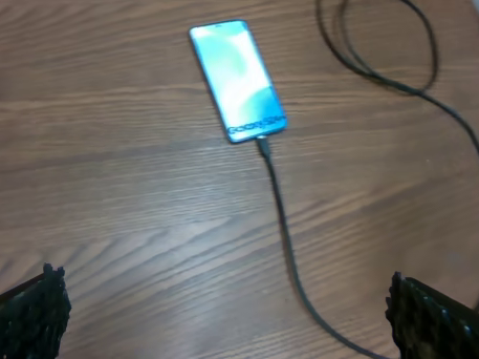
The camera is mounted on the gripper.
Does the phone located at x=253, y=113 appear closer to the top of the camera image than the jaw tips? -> Yes
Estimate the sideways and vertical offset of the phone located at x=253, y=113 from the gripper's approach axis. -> Right: 0.025 meters / down: 0.043 meters
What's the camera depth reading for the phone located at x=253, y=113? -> 0.397 meters
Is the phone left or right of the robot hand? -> Right
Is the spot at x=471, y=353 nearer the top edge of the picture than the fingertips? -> No
